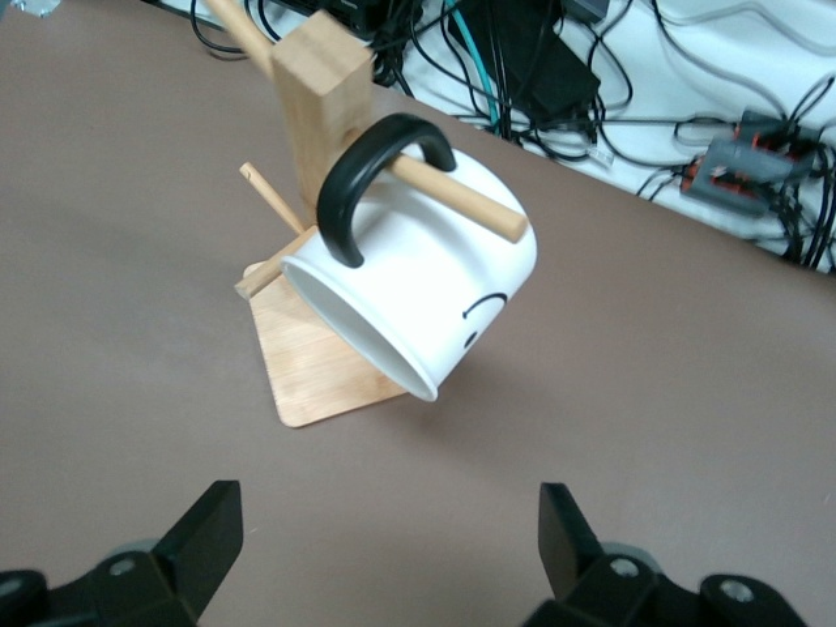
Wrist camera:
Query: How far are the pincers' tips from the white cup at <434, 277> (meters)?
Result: 0.089 m
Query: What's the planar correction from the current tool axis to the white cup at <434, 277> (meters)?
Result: 0.015 m right / 0.075 m up
